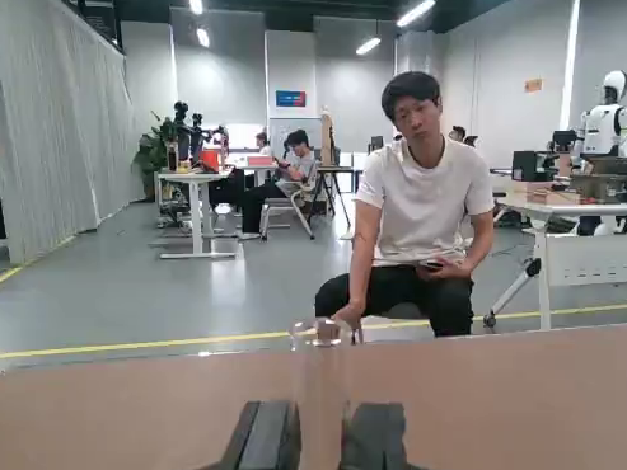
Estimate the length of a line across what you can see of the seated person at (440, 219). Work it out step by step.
True span ≈ 47.8 cm
Endpoints: (355, 199), (494, 232)
Span in the image = √((494 - 355)² + (232 - 199)²) = 143 px
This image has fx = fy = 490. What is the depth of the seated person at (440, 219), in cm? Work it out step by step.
Depth = focal length · true span / span in the image = 490 · 47.8 / 143 = 163.8 cm
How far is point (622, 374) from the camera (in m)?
0.583
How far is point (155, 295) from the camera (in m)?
3.350
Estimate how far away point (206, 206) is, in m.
5.178
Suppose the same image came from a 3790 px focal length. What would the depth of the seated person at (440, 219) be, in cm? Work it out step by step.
Depth = focal length · true span / span in the image = 3790 · 47.8 / 143 = 1266.9 cm
